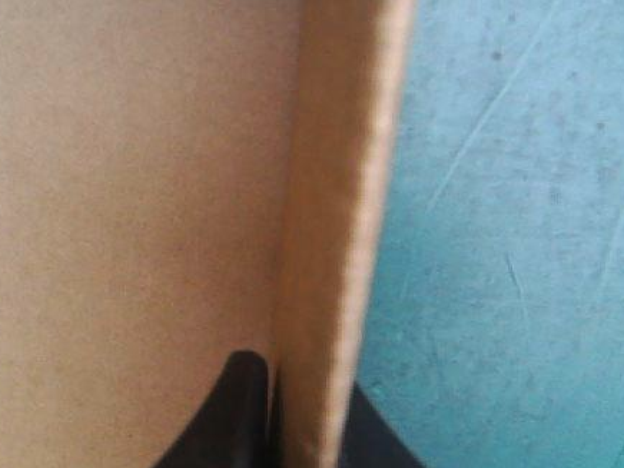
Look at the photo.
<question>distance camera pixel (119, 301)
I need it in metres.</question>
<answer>about 0.186 m</answer>
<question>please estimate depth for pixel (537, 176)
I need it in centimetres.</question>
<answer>about 18.4 cm</answer>
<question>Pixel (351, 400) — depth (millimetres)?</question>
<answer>about 99 mm</answer>
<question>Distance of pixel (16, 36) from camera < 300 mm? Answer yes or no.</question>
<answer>yes</answer>
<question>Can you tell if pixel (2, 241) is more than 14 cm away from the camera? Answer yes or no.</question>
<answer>yes</answer>
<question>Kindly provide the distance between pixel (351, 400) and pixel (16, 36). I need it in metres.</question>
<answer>about 0.130 m</answer>
